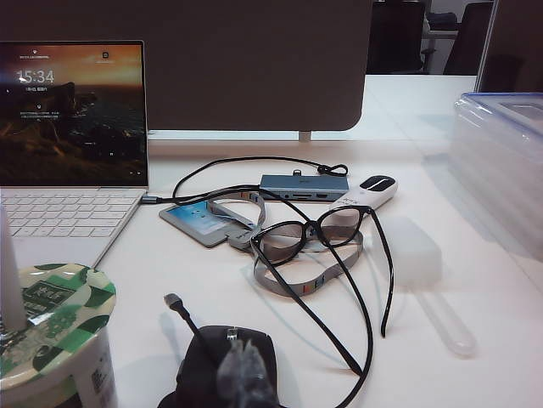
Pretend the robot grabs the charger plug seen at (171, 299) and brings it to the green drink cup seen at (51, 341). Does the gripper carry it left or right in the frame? left
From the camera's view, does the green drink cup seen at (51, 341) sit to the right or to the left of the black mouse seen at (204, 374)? left
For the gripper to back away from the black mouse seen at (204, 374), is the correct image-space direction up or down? up
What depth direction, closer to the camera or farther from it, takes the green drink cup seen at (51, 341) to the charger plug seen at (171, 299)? farther
